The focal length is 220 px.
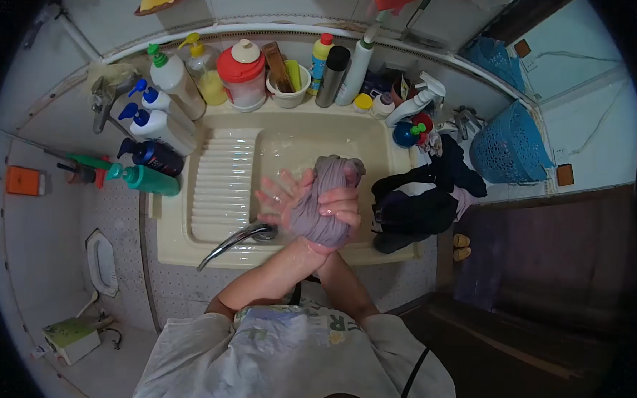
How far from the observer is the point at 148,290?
1.048 meters

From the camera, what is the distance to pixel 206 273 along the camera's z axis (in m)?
1.227

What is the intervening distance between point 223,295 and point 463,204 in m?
0.858

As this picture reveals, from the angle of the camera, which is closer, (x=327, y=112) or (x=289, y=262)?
(x=289, y=262)

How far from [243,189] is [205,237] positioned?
7.19 inches

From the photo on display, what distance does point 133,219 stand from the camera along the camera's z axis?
3.368 ft

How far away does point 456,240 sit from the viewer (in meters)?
1.472

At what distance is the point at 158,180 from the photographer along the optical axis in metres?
0.446

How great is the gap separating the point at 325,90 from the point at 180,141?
0.420 meters

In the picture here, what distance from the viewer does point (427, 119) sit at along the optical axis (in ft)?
2.215

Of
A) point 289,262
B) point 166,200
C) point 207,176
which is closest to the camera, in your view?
point 289,262

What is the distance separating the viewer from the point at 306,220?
0.267m

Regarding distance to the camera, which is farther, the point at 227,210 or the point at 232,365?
the point at 227,210

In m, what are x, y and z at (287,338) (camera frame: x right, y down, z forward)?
(-0.041, 0.183, 0.243)

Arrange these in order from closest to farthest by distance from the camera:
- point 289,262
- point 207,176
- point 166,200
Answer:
point 289,262, point 166,200, point 207,176

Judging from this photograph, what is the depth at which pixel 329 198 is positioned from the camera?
279mm

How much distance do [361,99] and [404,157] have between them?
0.759 ft

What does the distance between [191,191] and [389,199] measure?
56.5 centimetres

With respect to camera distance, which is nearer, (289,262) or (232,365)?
(232,365)

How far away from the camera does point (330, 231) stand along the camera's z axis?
10.57 inches

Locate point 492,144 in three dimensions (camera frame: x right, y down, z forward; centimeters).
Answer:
(68.7, -21.9, 64.8)

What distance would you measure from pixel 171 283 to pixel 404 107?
1.568 meters

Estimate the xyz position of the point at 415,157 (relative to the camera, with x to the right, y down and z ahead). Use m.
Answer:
(0.322, -0.137, 0.671)
